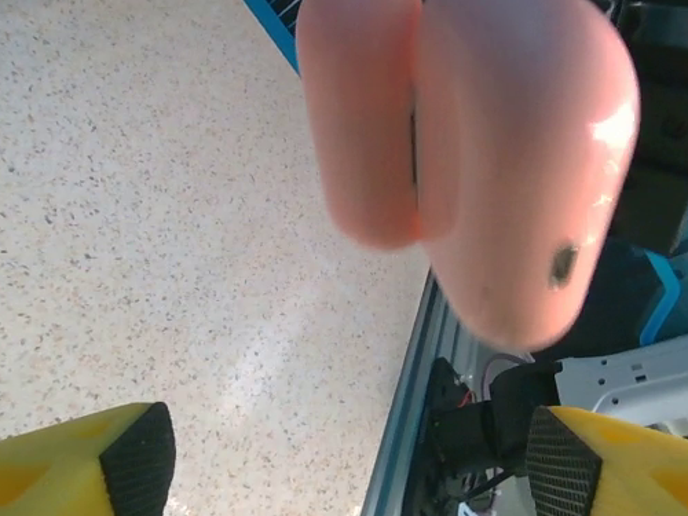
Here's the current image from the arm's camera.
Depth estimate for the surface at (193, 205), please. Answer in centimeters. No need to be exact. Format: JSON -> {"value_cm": 42}
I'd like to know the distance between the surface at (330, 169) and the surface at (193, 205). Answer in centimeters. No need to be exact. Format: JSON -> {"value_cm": 36}
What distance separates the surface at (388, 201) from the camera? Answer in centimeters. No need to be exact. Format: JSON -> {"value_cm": 9}
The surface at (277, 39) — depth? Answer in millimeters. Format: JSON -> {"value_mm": 642}
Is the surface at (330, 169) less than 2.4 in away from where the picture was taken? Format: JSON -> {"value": false}
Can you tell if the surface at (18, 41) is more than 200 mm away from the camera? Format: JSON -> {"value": true}
